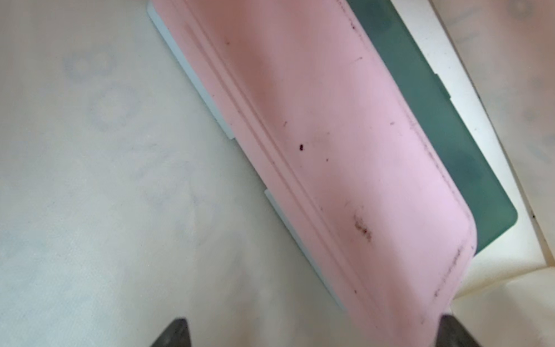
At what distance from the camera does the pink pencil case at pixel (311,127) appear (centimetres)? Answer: About 16.2 centimetres from the camera.
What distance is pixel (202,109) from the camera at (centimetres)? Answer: Depth: 17.1 centimetres.
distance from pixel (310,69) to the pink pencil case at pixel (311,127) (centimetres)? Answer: My estimate is 2.6 centimetres.
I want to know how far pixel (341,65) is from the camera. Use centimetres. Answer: That's 17.4 centimetres.
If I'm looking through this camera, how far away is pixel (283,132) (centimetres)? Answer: Roughly 15.6 centimetres from the viewpoint.
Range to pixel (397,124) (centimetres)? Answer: Its depth is about 18.2 centimetres.
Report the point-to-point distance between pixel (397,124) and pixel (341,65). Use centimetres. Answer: The distance is about 4.0 centimetres.
